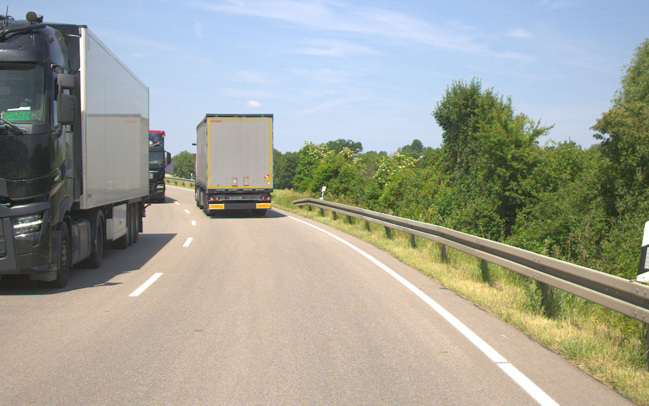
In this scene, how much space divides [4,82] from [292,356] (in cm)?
972

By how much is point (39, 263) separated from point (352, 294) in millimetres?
4548

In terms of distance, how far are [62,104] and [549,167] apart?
20343mm

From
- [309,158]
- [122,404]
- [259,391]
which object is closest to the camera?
[122,404]

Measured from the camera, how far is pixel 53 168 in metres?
16.8

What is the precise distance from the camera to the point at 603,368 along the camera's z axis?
377 inches

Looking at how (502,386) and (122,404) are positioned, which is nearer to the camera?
(122,404)

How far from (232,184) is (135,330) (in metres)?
31.8

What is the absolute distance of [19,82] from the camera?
60.2 feet

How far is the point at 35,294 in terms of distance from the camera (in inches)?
629

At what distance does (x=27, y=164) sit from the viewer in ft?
55.0

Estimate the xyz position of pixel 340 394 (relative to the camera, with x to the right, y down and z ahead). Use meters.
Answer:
(0.12, 1.38, 8.60)

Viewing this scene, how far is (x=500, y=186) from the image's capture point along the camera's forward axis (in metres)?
37.7

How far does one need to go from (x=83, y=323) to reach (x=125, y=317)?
74 cm

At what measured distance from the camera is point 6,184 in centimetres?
1673

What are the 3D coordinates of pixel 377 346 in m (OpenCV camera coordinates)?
(0.50, 1.33, 11.03)

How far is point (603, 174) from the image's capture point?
97.5 feet

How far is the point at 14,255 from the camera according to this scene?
16.8 metres

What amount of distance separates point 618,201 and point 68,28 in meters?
14.8

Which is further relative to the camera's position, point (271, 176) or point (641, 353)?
point (271, 176)

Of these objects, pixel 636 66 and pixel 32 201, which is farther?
pixel 636 66

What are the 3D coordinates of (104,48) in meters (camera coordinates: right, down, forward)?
(-3.67, -2.56, 19.64)

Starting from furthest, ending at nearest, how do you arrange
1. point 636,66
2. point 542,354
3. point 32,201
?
1. point 636,66
2. point 32,201
3. point 542,354
